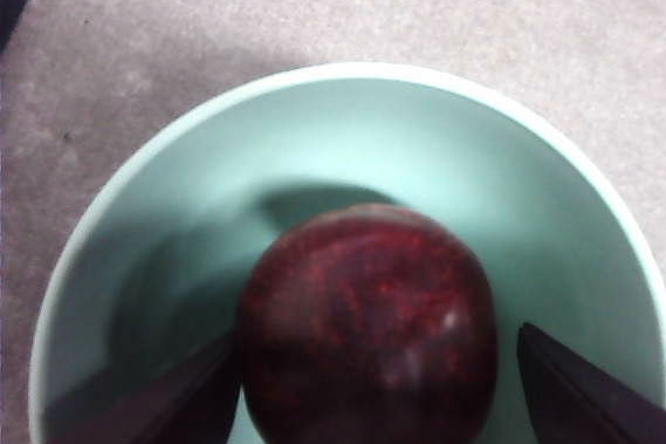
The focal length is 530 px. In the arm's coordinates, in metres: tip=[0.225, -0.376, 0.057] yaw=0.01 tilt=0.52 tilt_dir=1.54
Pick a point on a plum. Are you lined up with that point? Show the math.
Plum: at (365, 345)
Spot straight below the gripper: (387, 341)
Error right in the image ≈ -0.005 m
Error up in the image ≈ 0.002 m
Image right, in the arm's axes = (cos(yaw), sin(yaw)) = (cos(0.01), sin(0.01)) = (1.000, 0.010)
Image up, in the arm's axes = (-sin(yaw), cos(yaw)) = (-0.010, 1.000)
Move = error right × image right + error up × image up = -0.005 × (1.000, 0.010) + 0.002 × (-0.010, 1.000) = (-0.005, 0.002) m
Goal = tip + move = (0.225, -0.376) + (-0.005, 0.002) = (0.220, -0.374) m
Length of the move = √((-0.005)² + 0.002²) = 0.005 m
Lined up (within 0.02 m)? 0.005 < 0.02, so yes
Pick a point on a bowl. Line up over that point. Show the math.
Bowl: at (350, 127)
Spot straight below the gripper: (387, 341)
Error right in the image ≈ -0.008 m
Error up in the image ≈ 0.052 m
Image right, in the arm's axes = (cos(yaw), sin(yaw)) = (cos(0.01), sin(0.01)) = (1.000, 0.010)
Image up, in the arm's axes = (-sin(yaw), cos(yaw)) = (-0.010, 1.000)
Move = error right × image right + error up × image up = -0.008 × (1.000, 0.010) + 0.052 × (-0.010, 1.000) = (-0.009, 0.052) m
Goal = tip + move = (0.225, -0.376) + (-0.009, 0.052) = (0.216, -0.324) m
Length of the move = √((-0.009)² + 0.052²) = 0.053 m
Lined up already (within 0.02 m)? 0.053 ≥ 0.02, so no
